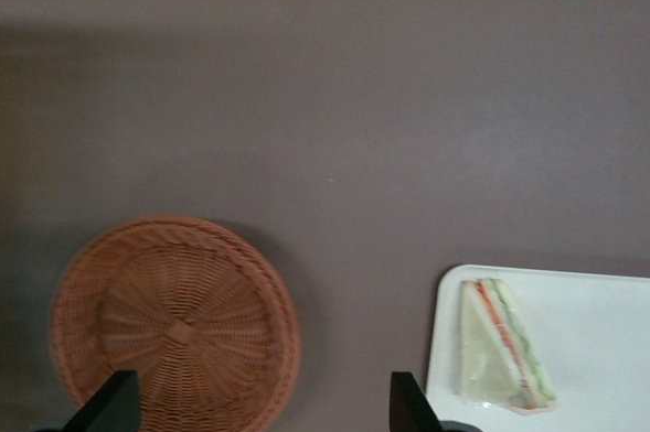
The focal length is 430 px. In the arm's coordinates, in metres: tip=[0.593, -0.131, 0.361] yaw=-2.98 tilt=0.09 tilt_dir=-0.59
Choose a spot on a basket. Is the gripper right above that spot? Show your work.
Basket: at (168, 298)
Spot straight below the gripper: (307, 252)
Gap right in the image ~ -0.172 m
Gap up in the image ~ -0.055 m
Image right, in the arm's axes = (cos(yaw), sin(yaw)) = (cos(-2.98), sin(-2.98)) = (-0.987, -0.161)
Image up, in the arm's axes = (-sin(yaw), cos(yaw)) = (0.161, -0.987)
Move = gap right * image right + gap up * image up = -0.172 * (-0.987, -0.161) + (-0.055) * (0.161, -0.987) = (0.161, 0.082) m
New position = tip + move = (0.593, -0.131) + (0.161, 0.082) = (0.754, -0.049) m
Length of the move = sqrt(0.161**2 + 0.082**2) = 0.181 m
Lined up (within 0.02 m)? 0.181 >= 0.02, so no
